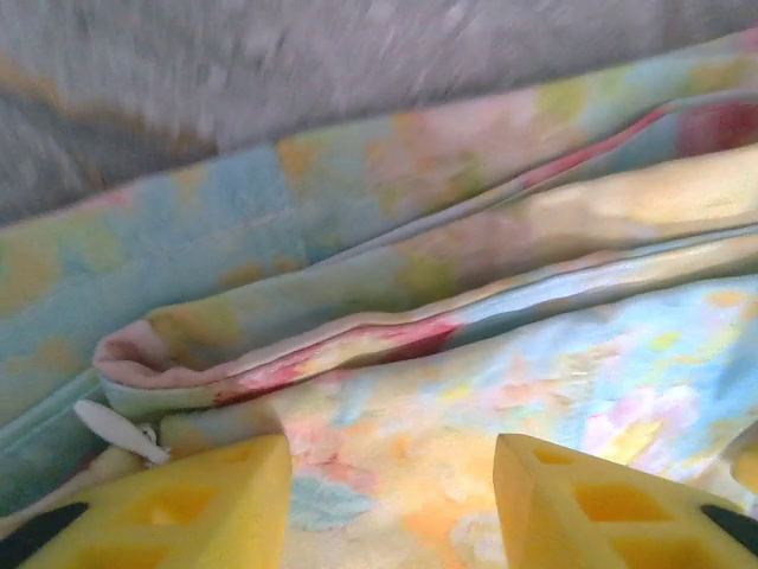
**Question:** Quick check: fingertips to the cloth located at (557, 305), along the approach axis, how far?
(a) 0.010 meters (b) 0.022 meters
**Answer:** b

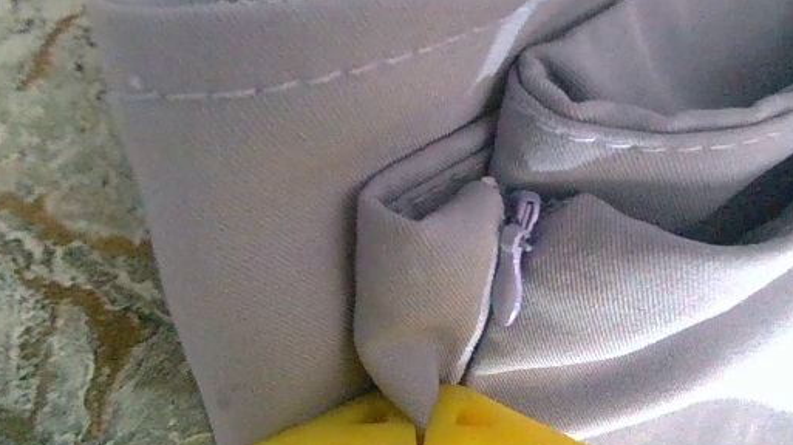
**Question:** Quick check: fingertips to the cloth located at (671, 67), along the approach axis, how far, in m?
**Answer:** 0.014 meters.

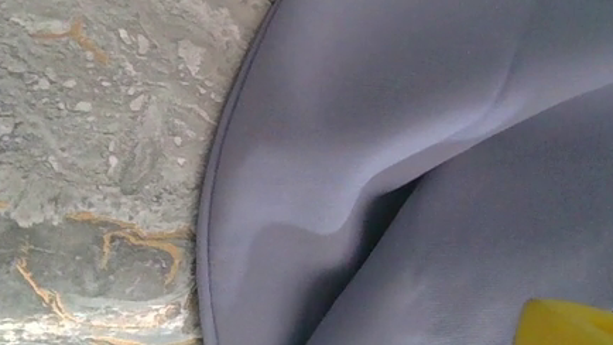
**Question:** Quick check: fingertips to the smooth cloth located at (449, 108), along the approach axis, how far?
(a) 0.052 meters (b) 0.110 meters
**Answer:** b

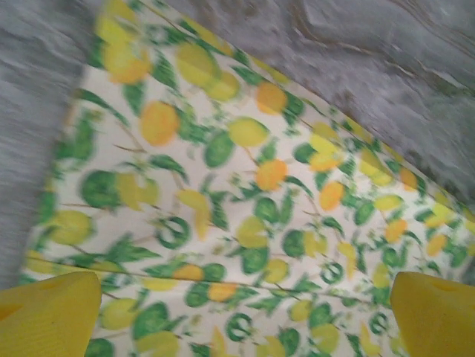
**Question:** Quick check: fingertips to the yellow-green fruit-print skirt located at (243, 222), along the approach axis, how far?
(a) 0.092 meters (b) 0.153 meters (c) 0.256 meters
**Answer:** a

